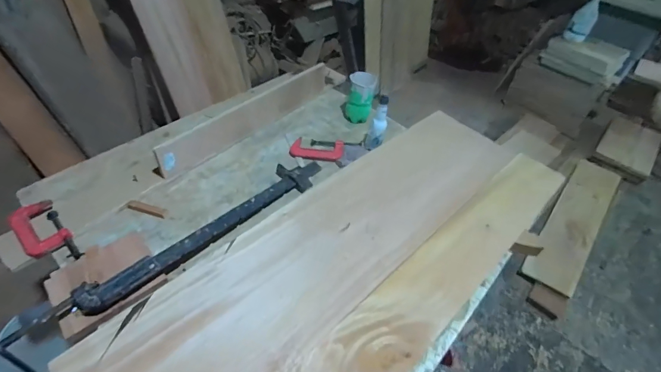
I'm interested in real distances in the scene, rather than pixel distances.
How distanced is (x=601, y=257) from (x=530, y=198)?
1.321 m

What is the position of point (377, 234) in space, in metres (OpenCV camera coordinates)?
(0.114, 0.118, 0.849)

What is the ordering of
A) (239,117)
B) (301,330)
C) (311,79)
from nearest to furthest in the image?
(301,330) → (239,117) → (311,79)

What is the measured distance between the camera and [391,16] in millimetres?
2545

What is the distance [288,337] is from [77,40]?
174.7 centimetres

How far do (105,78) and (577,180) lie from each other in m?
2.832

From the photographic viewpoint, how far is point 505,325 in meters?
1.581

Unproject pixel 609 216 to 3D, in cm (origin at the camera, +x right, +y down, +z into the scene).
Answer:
(161.1, 17.7, 201.6)

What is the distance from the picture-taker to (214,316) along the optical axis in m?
0.698

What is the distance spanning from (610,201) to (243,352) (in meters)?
2.313

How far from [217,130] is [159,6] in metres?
1.015

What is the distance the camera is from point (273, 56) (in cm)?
257.1

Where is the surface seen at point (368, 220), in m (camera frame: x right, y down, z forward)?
(0.095, 0.085, 0.866)

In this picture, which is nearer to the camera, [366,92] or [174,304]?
[174,304]

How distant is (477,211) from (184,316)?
2.439 feet

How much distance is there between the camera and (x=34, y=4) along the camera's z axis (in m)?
1.421

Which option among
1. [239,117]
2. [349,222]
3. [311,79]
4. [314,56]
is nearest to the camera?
[349,222]

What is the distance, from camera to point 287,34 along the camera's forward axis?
7.552 ft

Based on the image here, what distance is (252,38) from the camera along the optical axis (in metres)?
2.162

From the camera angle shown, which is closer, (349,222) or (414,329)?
(414,329)

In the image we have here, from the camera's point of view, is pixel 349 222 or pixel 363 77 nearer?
pixel 349 222

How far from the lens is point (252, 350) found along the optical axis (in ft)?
2.151

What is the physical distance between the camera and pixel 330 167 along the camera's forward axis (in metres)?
1.082
